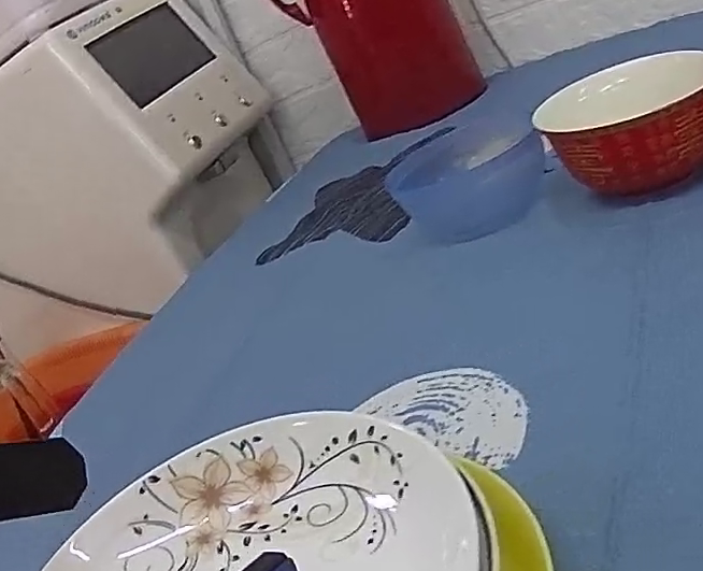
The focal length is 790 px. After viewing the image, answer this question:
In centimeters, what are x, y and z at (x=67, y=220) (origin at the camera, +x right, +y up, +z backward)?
(-32.8, 7.8, -88.0)

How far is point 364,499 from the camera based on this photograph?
0.852 feet

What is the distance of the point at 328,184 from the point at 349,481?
510mm

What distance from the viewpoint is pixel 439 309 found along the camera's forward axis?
41.2 cm

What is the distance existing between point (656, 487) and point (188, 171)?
66.3cm

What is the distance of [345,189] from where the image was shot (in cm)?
69.3

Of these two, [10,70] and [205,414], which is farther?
[10,70]

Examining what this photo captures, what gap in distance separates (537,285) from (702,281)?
8.8 cm

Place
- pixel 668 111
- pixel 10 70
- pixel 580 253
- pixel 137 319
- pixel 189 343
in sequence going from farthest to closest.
pixel 137 319, pixel 10 70, pixel 189 343, pixel 580 253, pixel 668 111

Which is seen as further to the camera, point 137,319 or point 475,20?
point 137,319

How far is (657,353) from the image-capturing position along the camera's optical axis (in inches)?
11.35

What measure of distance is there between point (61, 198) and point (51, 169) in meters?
0.036

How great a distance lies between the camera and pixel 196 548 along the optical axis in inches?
11.21

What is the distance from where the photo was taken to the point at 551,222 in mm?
438

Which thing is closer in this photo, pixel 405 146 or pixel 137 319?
pixel 405 146

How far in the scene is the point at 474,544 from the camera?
0.195 meters

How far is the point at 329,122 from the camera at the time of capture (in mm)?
971

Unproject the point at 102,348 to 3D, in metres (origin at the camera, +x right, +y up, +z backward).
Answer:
(-0.307, -0.070, -0.949)

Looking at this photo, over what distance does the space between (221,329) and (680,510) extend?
0.381m

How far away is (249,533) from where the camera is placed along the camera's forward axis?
28.1cm

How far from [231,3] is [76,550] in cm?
78.6

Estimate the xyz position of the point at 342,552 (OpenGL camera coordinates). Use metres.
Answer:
(-0.005, -0.086, -0.253)

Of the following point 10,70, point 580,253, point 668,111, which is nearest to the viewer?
point 668,111
